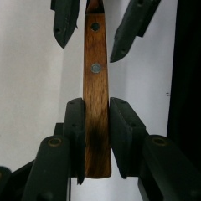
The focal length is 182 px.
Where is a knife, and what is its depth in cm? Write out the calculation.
Position in the image: (96, 95)
Endpoints: (83, 89), (107, 89)
Apparent size = 107 − 83 = 24 px
Actual size ≈ 1.2 cm
Depth = focal length × actual size / apparent size = 182 × 1.2 / 24 = 9.1 cm
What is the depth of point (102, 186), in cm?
14.9
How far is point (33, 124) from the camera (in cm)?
16.0
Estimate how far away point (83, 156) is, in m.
0.071
